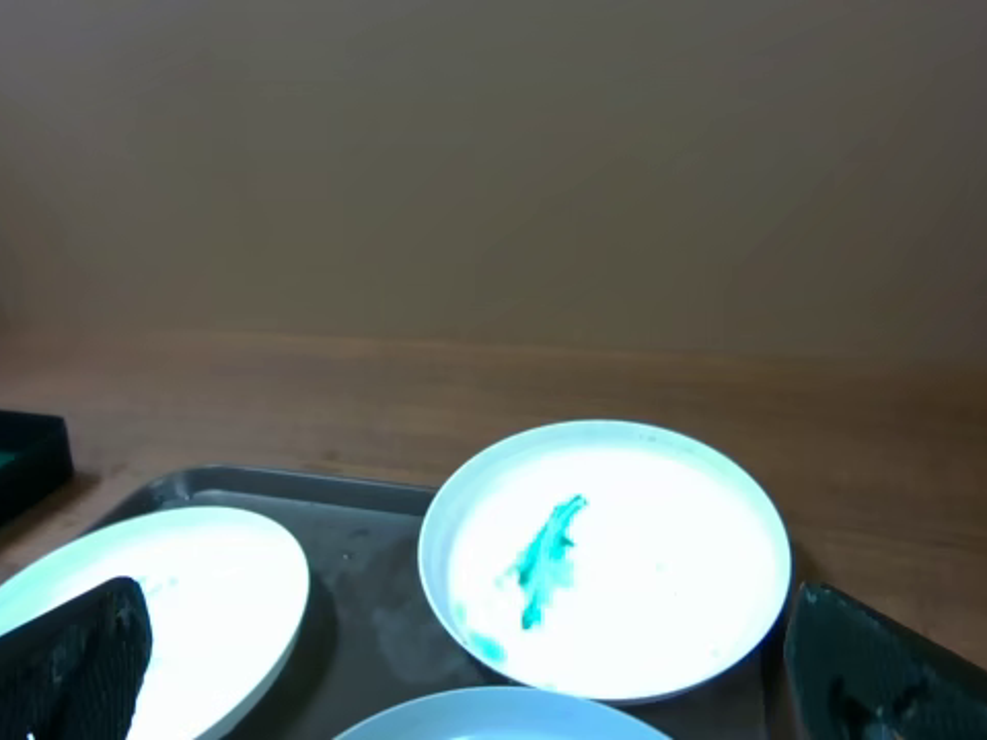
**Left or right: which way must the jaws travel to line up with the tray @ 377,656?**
Left.

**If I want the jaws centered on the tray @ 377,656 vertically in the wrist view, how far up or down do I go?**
Down by 0.189 metres.

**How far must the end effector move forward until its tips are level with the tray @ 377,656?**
0.162 metres.

